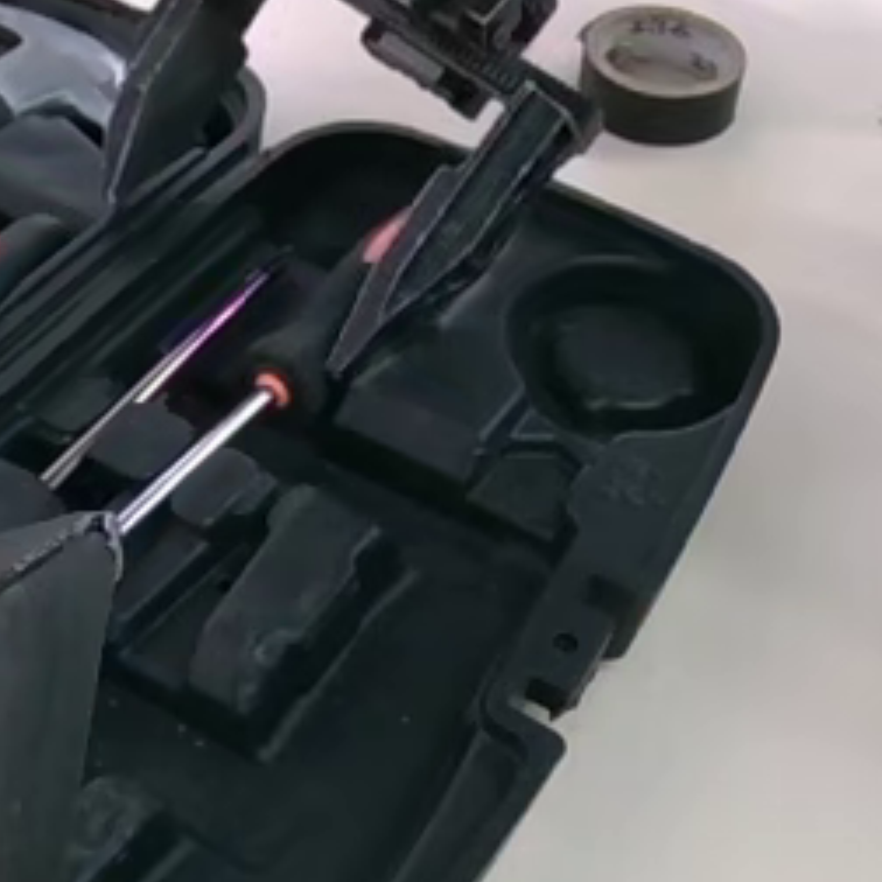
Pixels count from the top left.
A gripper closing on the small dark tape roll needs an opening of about 0.049 m.
